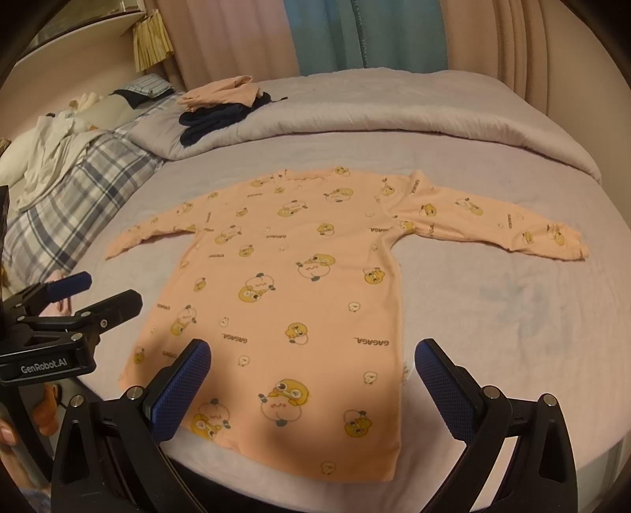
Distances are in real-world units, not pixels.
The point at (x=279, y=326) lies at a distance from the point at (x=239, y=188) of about 34.2cm.
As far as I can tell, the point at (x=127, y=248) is 43.9cm from the camera.
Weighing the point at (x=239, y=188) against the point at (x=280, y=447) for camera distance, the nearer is the point at (x=280, y=447).
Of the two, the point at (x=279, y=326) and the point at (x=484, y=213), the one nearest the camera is the point at (x=279, y=326).
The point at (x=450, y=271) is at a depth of 26.7cm.
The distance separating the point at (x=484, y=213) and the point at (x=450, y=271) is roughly 14.3cm.
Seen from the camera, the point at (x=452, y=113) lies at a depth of 45.7cm.
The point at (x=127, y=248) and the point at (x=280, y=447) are 52.5cm apart.
